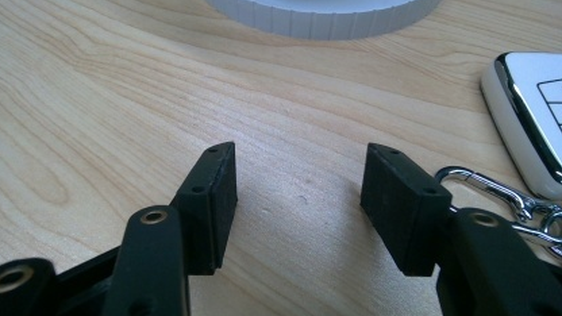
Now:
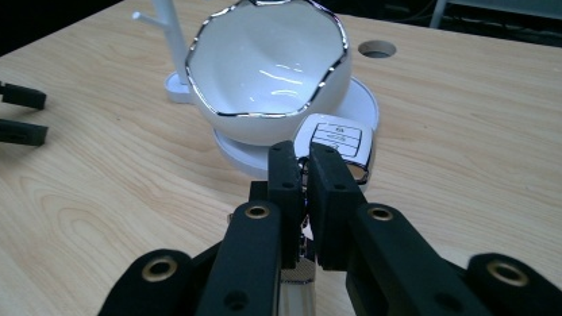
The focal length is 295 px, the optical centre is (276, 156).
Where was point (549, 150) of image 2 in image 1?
out of view
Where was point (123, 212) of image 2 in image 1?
[24, 74]
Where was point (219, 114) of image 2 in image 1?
out of view
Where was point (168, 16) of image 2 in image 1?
out of view
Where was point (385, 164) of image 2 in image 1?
[470, 21]
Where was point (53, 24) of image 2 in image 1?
out of view
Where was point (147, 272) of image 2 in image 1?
on the gripper
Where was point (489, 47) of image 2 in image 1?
out of view
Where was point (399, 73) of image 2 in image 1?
out of view
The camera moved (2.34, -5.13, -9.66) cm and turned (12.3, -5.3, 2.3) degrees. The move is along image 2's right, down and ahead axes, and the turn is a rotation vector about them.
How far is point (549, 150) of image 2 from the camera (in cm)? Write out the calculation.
Same point in image 1: out of view, so can't triangulate
Depth by eye ~ 25.4 cm
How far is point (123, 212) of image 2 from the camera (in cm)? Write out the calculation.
Same point in image 1: (24, 74)
Lens distortion: small
Without the rotation = (24, 74) rotated by (-12.3, 5.3, -2.3) degrees = (73, 151)
Parallax in y = 151 - 212 = -61 px
Pixels from centre = 151 - 156 = -5 px
Depth = (focal length * move down - pixels from centre * move ahead) / parallax = (295 * (-5.13) - (-5) * (-9.66)) / (-61) = (-1513.35 - 48.3) / (-61) = -1561.65 / (-61) = 25.6 cm
